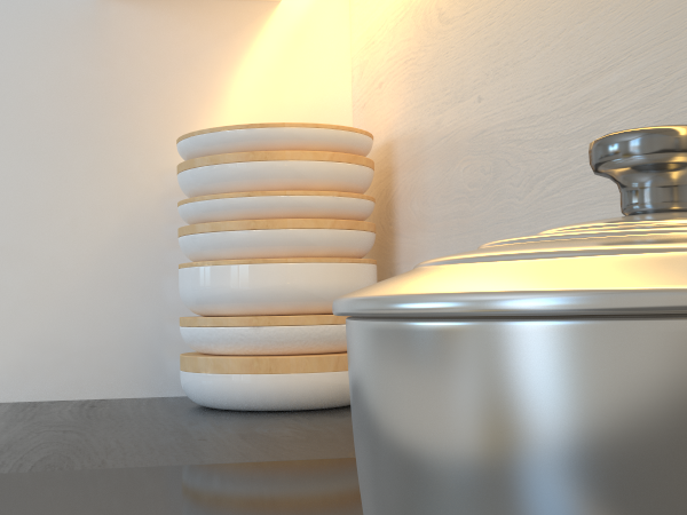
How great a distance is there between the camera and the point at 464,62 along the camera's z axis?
1.10 m

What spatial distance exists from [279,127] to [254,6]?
39cm

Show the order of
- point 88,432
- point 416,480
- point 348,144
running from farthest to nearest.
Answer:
1. point 348,144
2. point 88,432
3. point 416,480

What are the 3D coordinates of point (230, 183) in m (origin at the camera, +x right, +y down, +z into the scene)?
(-0.14, -0.09, 1.26)

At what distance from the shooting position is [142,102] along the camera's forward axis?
1500 mm

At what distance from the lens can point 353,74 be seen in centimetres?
157

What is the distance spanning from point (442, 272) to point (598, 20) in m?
0.52

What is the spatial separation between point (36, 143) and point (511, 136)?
780mm

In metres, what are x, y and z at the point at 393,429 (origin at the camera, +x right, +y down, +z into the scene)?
(0.02, 0.06, 0.35)

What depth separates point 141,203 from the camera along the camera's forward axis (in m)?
1.49

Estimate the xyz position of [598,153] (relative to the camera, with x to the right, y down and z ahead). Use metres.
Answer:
(0.10, -0.04, 0.41)

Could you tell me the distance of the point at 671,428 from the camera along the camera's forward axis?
11.4 inches

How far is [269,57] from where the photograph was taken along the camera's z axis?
1.55m

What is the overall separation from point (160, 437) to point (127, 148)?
602 millimetres

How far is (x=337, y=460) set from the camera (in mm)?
830

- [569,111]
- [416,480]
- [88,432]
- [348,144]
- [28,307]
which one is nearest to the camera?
[416,480]

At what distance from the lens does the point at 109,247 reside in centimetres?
148

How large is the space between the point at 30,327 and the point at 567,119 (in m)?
0.89

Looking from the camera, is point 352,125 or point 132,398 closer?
point 132,398

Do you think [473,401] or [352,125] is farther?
[352,125]

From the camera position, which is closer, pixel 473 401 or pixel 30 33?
pixel 473 401

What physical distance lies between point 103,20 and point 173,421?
0.66 m

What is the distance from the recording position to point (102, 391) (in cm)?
147
